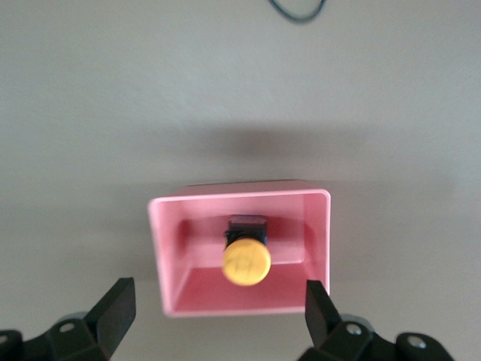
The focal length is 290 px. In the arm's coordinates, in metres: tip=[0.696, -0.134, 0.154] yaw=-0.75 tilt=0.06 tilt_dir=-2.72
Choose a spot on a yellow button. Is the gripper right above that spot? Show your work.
Yellow button: at (246, 262)
Going straight down, the gripper lands at: (232, 223)
Error right in the picture ≈ 0.013 m
Error up in the picture ≈ -0.017 m
Picture right, in the arm's axes = (cos(yaw), sin(yaw)) = (cos(-0.75), sin(-0.75)) = (0.732, -0.682)
Picture up, in the arm's axes = (-sin(yaw), cos(yaw)) = (0.682, 0.732)
Move = error right * picture right + error up * picture up = 0.013 * (0.732, -0.682) + (-0.017) * (0.682, 0.732) = (-0.002, -0.021) m
Target = tip + move = (0.696, -0.134) + (-0.002, -0.021) = (0.694, -0.155) m
Distance to move = sqrt((-0.002)^2 + (-0.021)^2) = 0.021 m
Lined up (within 0.02 m)? 0.021 >= 0.02, so no
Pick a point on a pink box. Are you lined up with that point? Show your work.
Pink box: at (189, 218)
Going straight down, the gripper lands at: (232, 223)
Error right in the picture ≈ -0.049 m
Error up in the picture ≈ -0.007 m
Picture right, in the arm's axes = (cos(yaw), sin(yaw)) = (cos(-0.75), sin(-0.75)) = (0.732, -0.682)
Picture up, in the arm's axes = (-sin(yaw), cos(yaw)) = (0.682, 0.732)
Move = error right * picture right + error up * picture up = -0.049 * (0.732, -0.682) + (-0.007) * (0.682, 0.732) = (-0.041, 0.028) m
Target = tip + move = (0.696, -0.134) + (-0.041, 0.028) = (0.655, -0.106) m
Distance to move = sqrt((-0.041)^2 + 0.028^2) = 0.050 m
Lined up (within 0.02 m)? 0.050 >= 0.02, so no
